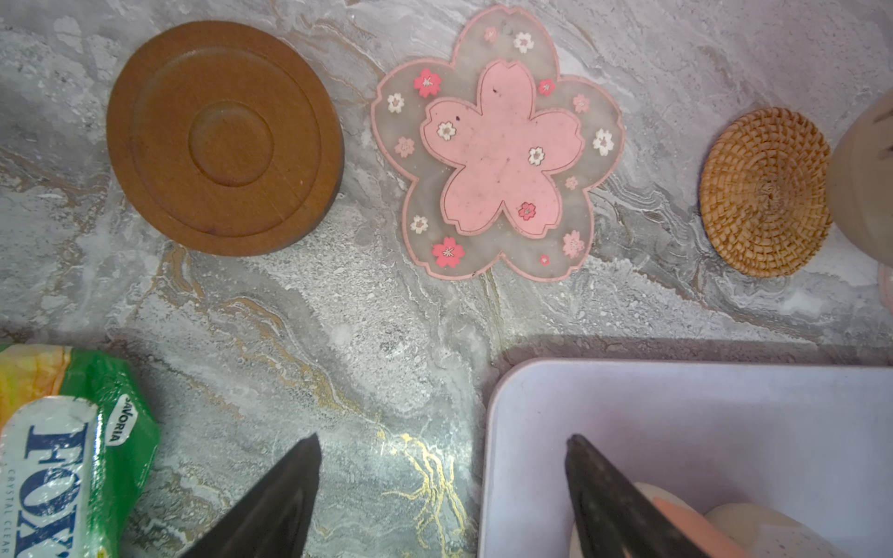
Prompt: Going by the picture, should the brown disc be shifted right or left to make it more off-centre?
Response: left

Prompt: Would you be wrong to say the rattan coaster at (x=763, y=193) is in neither the centre nor the left of the picture?
Response: no

